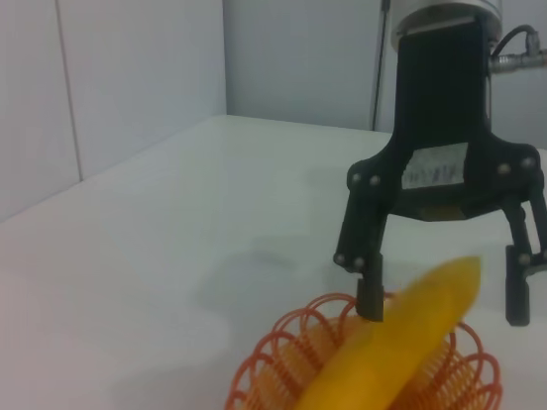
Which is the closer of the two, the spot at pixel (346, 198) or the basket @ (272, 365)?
the basket @ (272, 365)
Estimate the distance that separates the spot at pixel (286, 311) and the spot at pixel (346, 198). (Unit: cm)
24.4 cm
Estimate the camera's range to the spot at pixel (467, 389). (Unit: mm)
333 mm
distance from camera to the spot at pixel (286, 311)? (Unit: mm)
458 mm
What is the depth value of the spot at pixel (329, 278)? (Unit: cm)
50.5 cm
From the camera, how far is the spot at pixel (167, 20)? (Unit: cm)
82.6 cm
